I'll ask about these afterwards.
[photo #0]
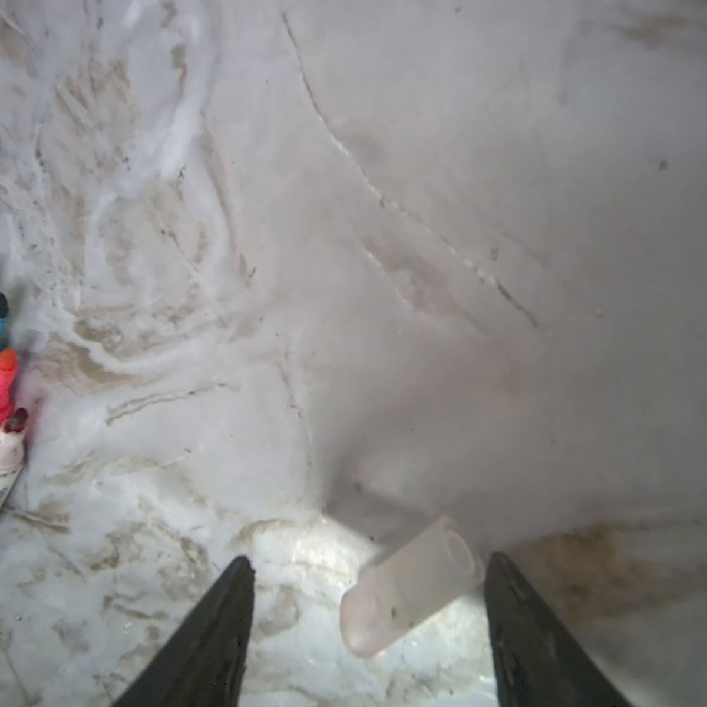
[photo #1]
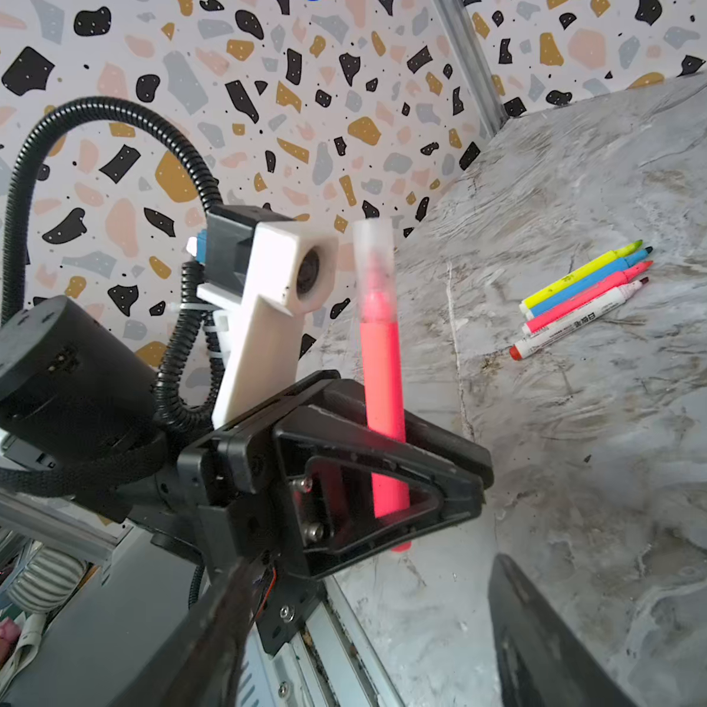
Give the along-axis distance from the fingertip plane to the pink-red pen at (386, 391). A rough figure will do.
0.07 m forward.
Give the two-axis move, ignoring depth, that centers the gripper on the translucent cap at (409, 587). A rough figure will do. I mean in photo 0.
Move 0.01 m right and 0.01 m down to align with the translucent cap at (409, 587).
